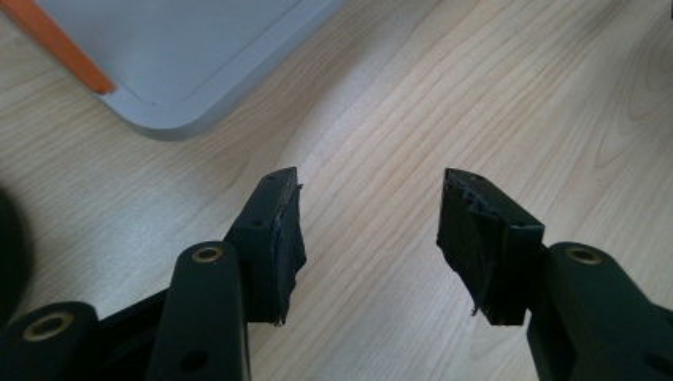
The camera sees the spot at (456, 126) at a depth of 17.4 cm.
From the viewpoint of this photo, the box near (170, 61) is 13.9 cm away.
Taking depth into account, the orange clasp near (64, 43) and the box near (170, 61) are 3.6 cm apart.
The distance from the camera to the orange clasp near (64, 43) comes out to 11.0 cm.
